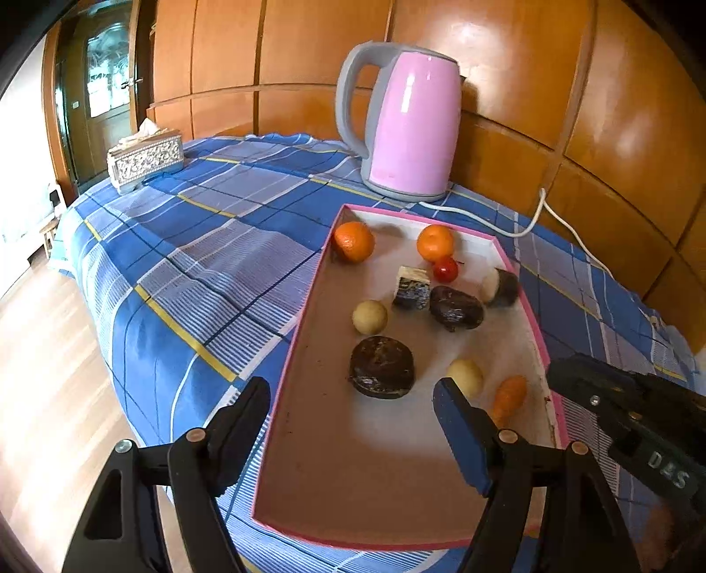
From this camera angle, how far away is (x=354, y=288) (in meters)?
0.230

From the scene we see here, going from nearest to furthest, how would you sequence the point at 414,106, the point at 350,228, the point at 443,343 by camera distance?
the point at 443,343 → the point at 350,228 → the point at 414,106

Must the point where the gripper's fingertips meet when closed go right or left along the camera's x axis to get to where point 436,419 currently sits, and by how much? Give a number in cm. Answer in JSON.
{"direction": "right", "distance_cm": 5.5}

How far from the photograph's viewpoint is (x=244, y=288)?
21.7cm

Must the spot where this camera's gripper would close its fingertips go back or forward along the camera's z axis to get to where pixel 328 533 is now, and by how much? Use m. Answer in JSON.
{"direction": "back", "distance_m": 0.026}

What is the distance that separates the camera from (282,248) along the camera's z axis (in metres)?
0.264

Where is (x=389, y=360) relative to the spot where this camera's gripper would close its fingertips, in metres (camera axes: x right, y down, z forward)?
(0.023, -0.003, 0.027)

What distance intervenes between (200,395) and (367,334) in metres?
0.124

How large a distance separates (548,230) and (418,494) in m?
0.512

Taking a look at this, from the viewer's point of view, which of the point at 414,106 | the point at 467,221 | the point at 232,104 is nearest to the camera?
the point at 414,106

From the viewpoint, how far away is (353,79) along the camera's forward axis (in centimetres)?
26.1

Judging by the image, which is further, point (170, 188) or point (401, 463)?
point (170, 188)

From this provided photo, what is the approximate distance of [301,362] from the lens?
0.563 ft

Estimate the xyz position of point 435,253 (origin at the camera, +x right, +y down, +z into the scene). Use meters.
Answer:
(0.083, -0.052, 0.253)

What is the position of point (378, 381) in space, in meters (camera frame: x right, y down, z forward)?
(0.016, 0.042, 0.149)

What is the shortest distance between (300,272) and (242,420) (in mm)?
177

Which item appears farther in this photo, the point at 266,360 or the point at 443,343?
the point at 443,343

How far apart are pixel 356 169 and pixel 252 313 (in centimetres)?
36.4

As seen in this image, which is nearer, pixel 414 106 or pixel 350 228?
pixel 350 228

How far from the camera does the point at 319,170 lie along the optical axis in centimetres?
43.6

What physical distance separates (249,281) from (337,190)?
0.738 feet

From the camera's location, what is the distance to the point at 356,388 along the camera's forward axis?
0.549ft

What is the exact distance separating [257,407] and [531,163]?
56.9cm

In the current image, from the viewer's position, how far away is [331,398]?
0.161m

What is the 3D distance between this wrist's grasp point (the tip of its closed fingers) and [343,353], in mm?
55

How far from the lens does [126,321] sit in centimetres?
18.6

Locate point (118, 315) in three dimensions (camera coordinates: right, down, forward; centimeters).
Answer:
(-22.5, 0.8, 19.1)
